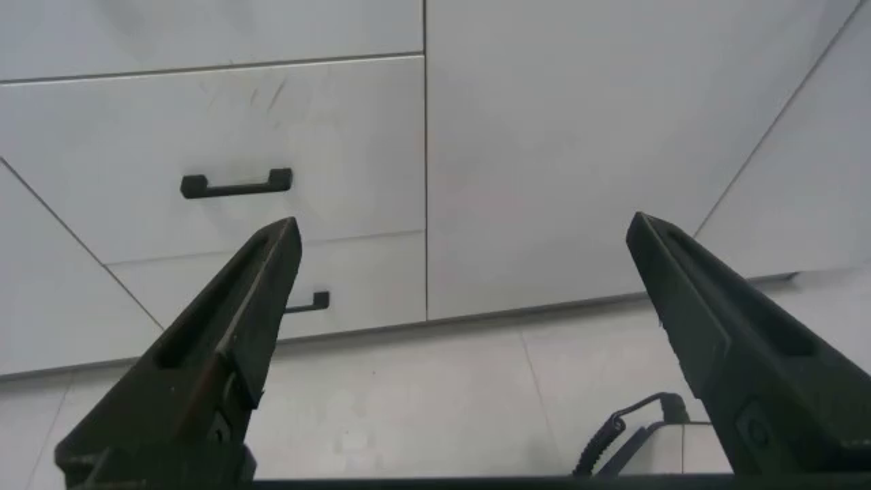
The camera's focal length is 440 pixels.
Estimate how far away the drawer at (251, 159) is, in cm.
40.9
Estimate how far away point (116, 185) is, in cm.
42.7
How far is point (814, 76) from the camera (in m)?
0.453
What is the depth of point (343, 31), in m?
0.344
